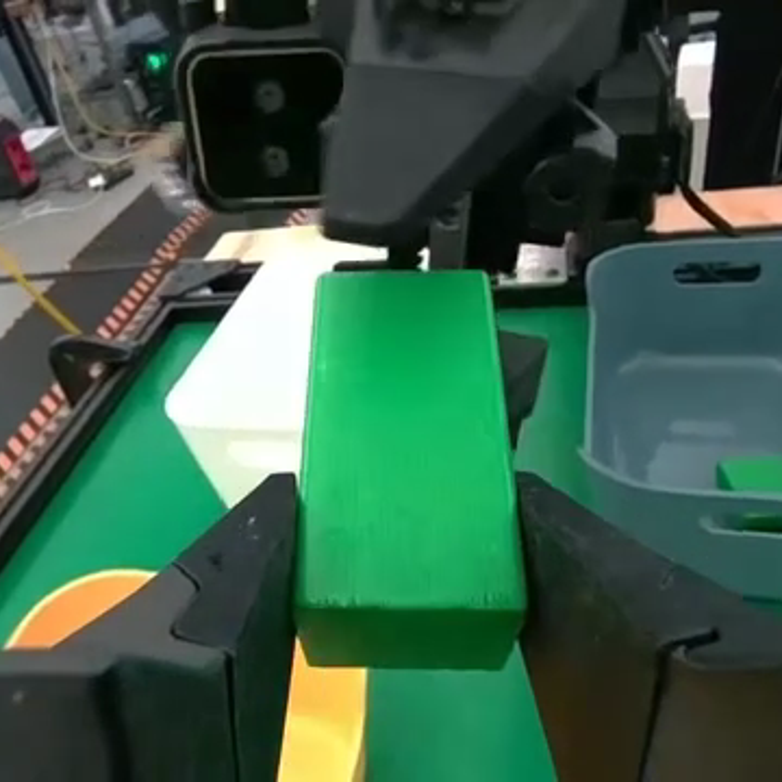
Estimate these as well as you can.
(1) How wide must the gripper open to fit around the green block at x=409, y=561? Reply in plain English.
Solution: The width across the green block at x=409, y=561 works out to 29mm.
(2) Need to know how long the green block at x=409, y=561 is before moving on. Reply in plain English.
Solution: Along its longest axis, the green block at x=409, y=561 measures 62mm.
